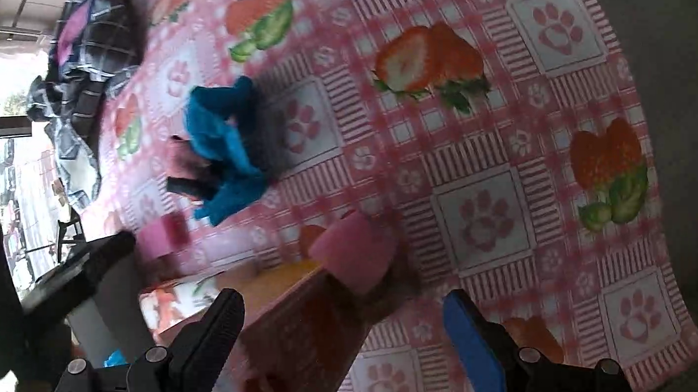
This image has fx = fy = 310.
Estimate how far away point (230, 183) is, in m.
0.249
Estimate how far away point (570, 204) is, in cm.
18.9
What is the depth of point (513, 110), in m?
0.194
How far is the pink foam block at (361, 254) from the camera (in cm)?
19.8
